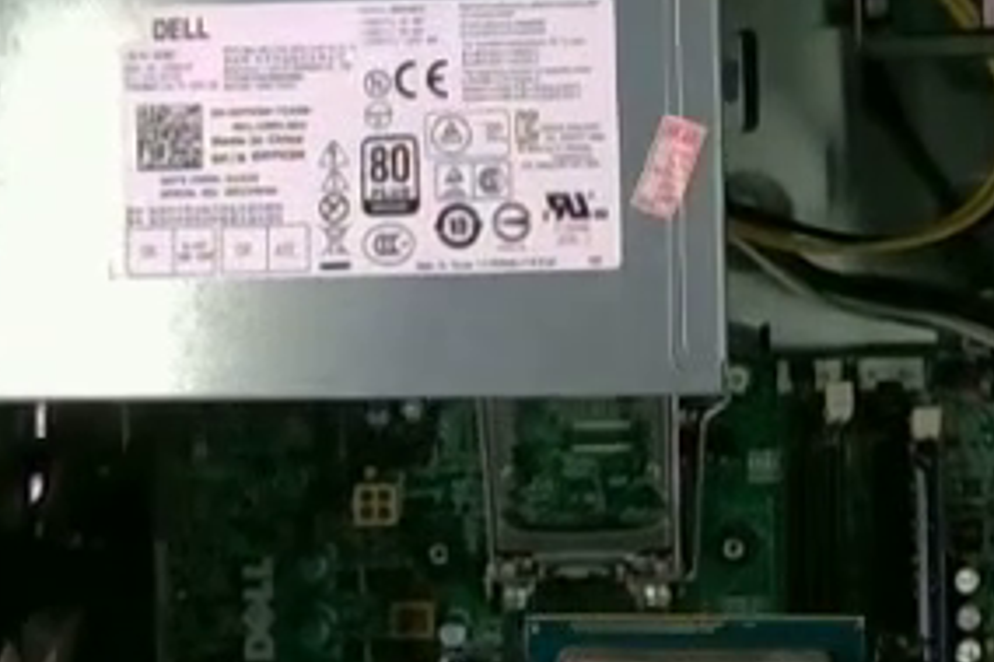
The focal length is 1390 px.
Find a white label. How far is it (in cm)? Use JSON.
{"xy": [309, 138], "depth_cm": 21.4}
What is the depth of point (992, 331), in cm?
34.8
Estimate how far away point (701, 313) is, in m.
0.213
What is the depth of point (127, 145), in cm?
21.4
